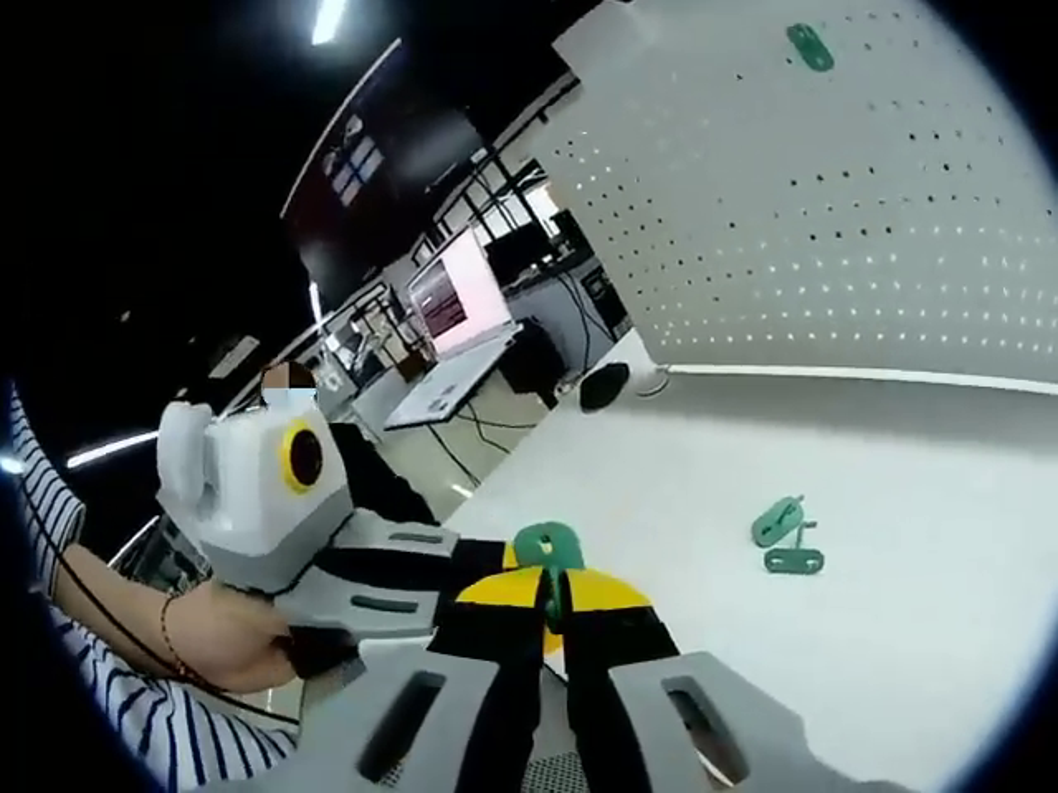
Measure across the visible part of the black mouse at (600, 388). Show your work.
Real span ≈ 10.2 cm
Edge pixels: (581, 408), (626, 363)
Span in the image = √((626 − 581)² + (408 − 363)²) = 64 px
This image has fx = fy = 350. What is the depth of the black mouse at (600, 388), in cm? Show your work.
Distance = focal length × real span / span in the image = 350 × 10.2 / 64 = 55.8 cm
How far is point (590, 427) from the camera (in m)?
0.485
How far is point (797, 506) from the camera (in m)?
0.211
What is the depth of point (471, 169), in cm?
47.4
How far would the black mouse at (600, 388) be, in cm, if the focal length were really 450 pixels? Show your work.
Distance = focal length × real span / span in the image = 450 × 10.2 / 64 = 71.7 cm
